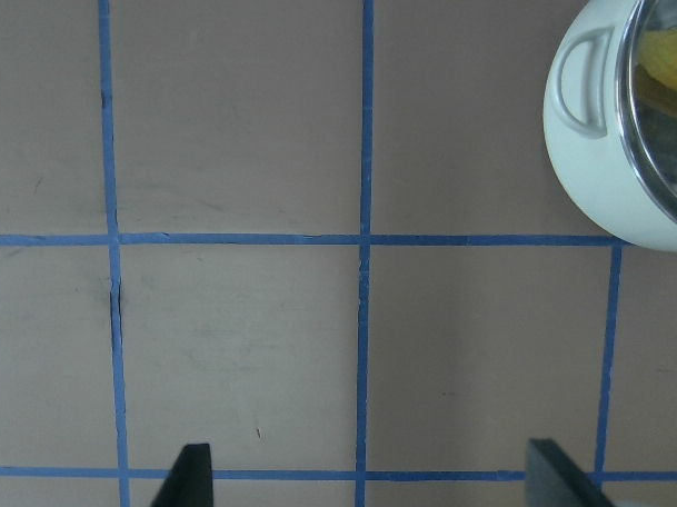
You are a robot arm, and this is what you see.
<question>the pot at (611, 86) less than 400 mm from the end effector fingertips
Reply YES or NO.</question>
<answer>YES</answer>
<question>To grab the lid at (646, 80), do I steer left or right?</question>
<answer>right</answer>
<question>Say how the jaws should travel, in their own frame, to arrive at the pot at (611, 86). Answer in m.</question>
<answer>right 0.182 m, up 0.161 m and forward 0.203 m</answer>
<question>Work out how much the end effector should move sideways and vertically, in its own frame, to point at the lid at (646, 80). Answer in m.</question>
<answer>right 0.251 m and up 0.183 m</answer>
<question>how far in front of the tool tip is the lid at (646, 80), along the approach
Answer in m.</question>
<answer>0.277 m</answer>
